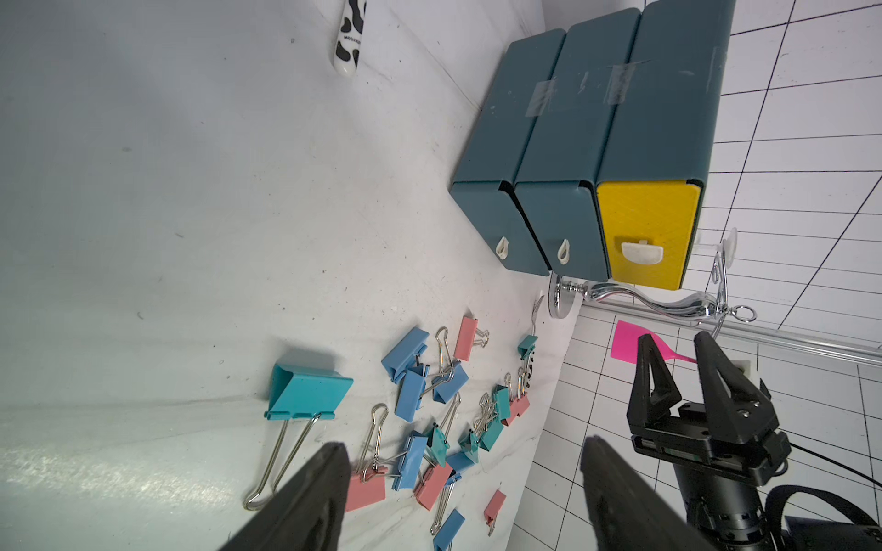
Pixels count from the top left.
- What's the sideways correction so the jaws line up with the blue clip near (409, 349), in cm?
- Left: 4.6 cm
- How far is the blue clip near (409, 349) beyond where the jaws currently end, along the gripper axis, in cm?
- 18.1 cm
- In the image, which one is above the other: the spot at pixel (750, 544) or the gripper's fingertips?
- The gripper's fingertips
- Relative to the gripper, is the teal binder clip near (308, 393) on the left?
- Yes
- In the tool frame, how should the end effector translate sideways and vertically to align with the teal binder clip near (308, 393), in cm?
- Left: 10.3 cm / down: 7.7 cm
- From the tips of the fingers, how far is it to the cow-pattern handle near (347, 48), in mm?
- 239 mm
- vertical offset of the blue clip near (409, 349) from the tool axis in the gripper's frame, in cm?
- Down: 11.0 cm
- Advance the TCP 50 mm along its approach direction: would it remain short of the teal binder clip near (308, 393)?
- Yes
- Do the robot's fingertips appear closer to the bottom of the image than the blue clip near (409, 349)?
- Yes
